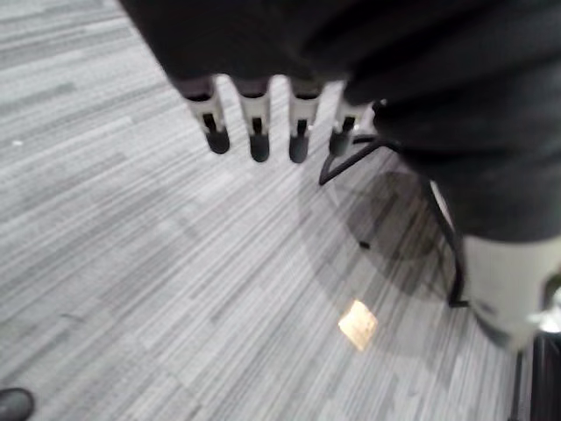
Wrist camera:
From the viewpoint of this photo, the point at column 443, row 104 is 0.06 metres away.
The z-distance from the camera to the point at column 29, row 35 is 0.54 metres.
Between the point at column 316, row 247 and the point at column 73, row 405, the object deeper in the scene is the point at column 316, row 247.
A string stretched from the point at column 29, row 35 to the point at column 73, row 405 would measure 0.72 metres.
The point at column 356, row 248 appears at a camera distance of 0.81 metres.
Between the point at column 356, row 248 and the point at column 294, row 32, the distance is 0.79 metres.
